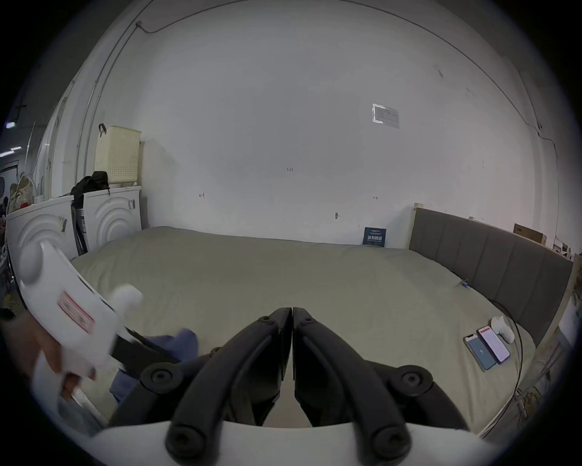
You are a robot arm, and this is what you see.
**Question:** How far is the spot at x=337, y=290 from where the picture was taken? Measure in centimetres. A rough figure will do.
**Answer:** 55 cm, roughly.

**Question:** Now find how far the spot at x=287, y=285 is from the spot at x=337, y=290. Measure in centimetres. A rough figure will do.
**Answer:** It comes to 17 cm.

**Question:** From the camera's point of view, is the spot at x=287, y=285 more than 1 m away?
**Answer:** nope

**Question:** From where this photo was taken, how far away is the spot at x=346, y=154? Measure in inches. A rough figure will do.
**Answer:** I'd estimate 41 in.

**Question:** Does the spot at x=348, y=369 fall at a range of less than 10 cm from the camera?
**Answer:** yep

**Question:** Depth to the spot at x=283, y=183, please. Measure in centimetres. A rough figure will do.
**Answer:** Maybe 110 cm.

